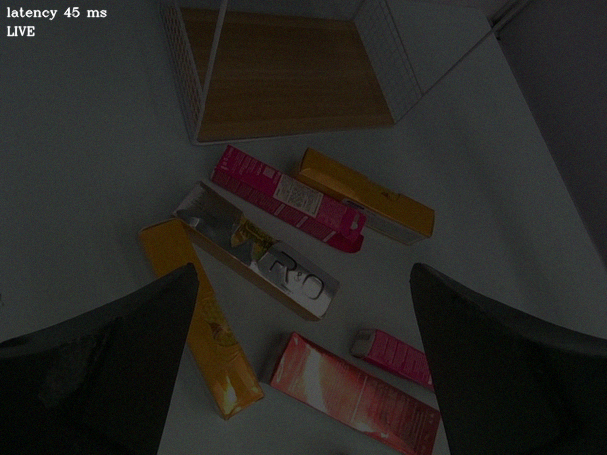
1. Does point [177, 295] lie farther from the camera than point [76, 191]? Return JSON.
{"result": false}
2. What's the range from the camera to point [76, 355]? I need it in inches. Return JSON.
{"result_in": 2.9}
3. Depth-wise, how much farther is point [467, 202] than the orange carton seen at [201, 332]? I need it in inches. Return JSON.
{"result_in": 9.7}
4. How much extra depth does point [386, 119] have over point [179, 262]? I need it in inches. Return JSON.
{"result_in": 8.2}
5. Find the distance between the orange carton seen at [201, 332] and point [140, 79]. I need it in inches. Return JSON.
{"result_in": 11.9}
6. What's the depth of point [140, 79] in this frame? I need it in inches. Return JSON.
{"result_in": 16.9}
